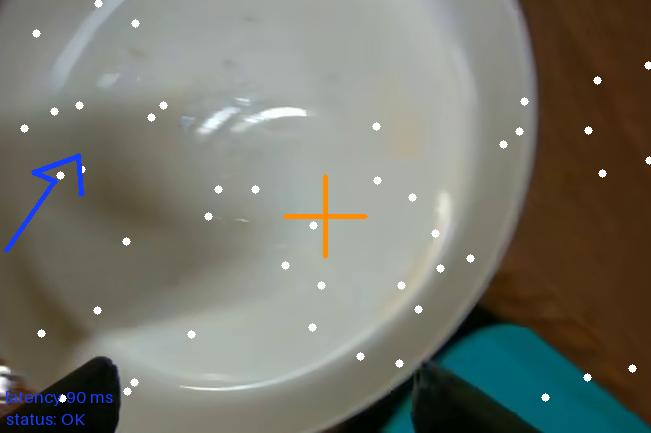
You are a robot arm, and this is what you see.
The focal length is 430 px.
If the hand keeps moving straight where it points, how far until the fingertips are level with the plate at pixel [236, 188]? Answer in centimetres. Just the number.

7.5

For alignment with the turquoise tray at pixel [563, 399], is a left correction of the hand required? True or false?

False

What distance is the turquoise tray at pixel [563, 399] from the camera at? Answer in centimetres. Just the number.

28.9

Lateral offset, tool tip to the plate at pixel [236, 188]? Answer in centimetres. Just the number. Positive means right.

-1.0

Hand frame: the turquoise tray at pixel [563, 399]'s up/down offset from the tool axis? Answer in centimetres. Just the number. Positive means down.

15.9

